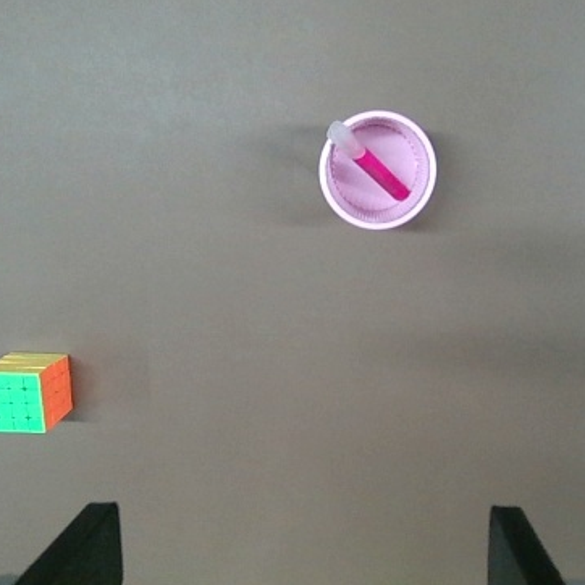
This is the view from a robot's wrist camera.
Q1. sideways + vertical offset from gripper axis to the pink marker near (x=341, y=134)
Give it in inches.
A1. 0.3 in right, then 6.4 in up

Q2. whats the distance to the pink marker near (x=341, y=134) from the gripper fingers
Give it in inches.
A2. approx 13.9 in

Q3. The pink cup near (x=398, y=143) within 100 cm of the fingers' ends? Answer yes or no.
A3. Yes

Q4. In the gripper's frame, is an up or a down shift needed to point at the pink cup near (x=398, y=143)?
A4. Up

